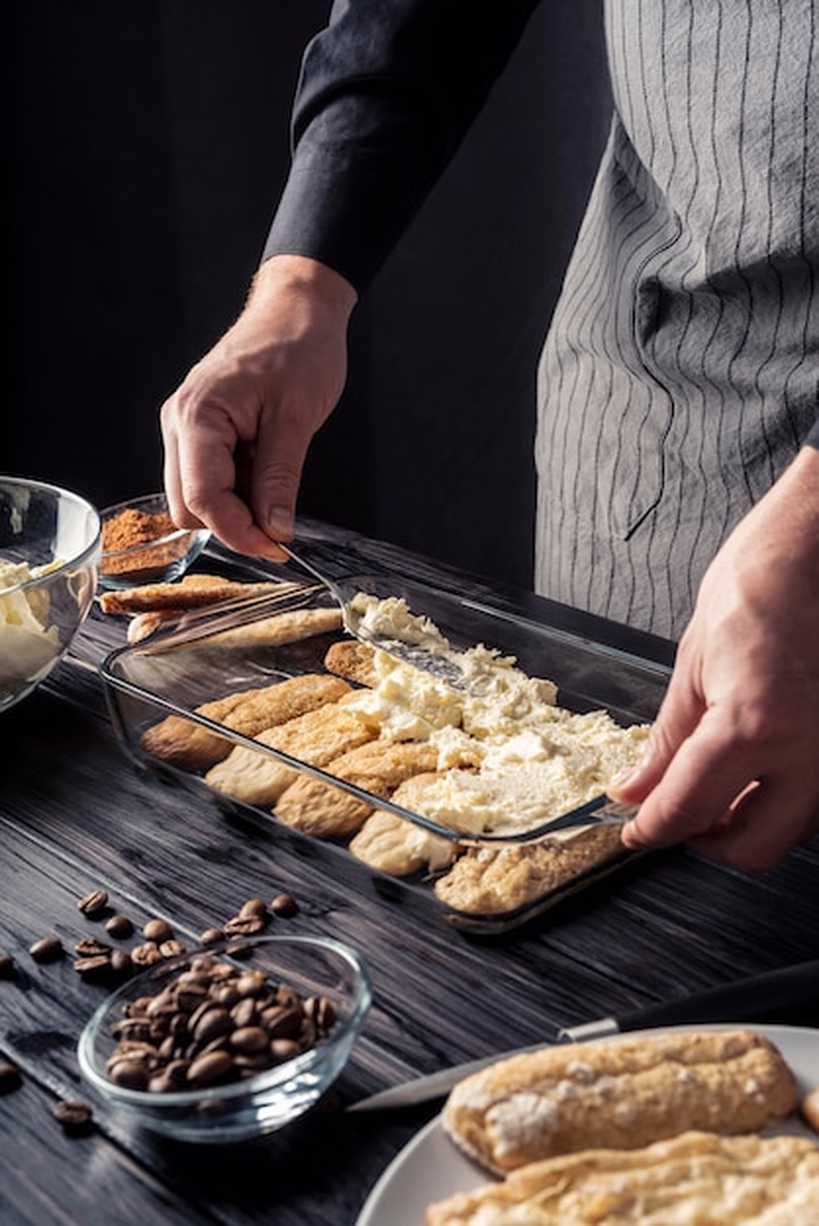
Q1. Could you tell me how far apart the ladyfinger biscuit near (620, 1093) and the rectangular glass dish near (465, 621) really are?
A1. 0.412 m

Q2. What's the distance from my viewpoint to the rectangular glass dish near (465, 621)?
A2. 1.203 m

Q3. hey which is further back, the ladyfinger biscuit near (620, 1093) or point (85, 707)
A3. point (85, 707)

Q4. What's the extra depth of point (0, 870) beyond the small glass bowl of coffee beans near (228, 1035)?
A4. 0.172 m

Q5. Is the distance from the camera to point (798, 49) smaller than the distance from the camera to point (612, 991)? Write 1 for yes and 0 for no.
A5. 0

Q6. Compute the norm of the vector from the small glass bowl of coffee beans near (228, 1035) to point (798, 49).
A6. 0.624 m

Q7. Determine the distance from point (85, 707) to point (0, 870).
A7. 0.177 m

